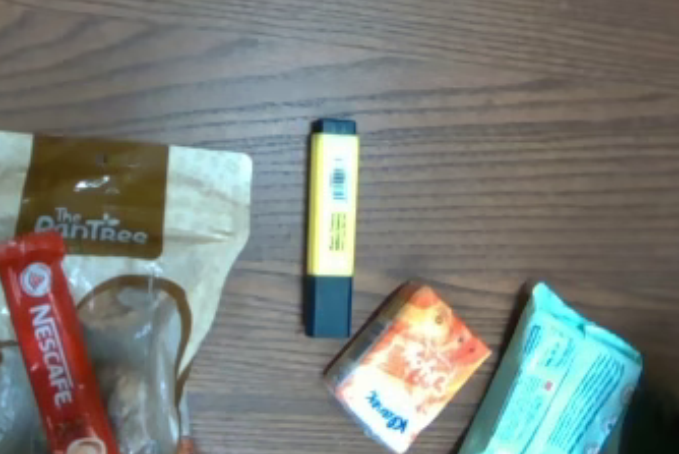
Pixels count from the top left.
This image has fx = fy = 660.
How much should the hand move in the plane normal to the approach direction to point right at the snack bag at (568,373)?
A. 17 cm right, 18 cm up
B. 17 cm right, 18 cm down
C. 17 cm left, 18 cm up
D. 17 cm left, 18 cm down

B

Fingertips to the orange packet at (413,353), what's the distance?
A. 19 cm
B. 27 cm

B

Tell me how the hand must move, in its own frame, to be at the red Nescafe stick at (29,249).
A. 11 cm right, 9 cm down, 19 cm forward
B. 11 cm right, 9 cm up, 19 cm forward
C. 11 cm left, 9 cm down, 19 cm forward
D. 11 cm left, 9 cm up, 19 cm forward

C

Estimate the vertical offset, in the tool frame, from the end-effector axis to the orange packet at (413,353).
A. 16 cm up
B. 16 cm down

B

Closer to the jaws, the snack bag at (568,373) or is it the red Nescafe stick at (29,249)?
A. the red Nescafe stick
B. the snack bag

A

